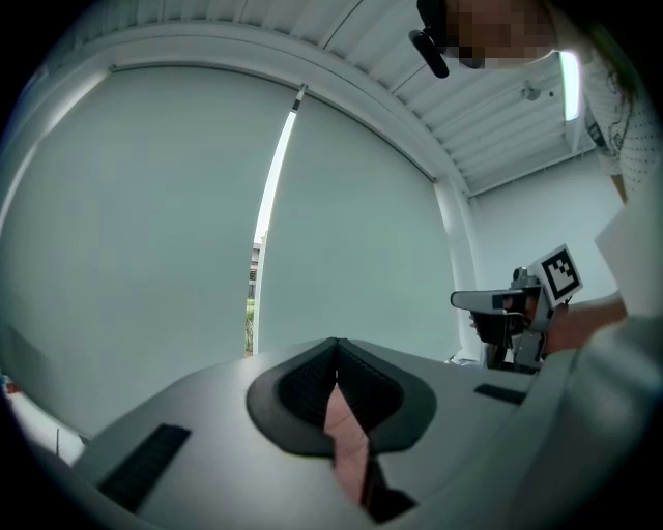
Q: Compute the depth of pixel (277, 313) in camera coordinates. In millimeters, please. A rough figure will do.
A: 500 millimeters
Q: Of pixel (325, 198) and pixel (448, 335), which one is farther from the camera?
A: pixel (448, 335)
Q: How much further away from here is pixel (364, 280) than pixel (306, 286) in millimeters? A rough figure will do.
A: 152 millimeters
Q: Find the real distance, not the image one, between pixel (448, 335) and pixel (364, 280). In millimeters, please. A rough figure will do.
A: 1076 millimeters
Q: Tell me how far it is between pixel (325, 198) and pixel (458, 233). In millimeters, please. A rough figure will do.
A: 1511 millimeters
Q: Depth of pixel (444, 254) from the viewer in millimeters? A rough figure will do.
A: 1325 millimeters
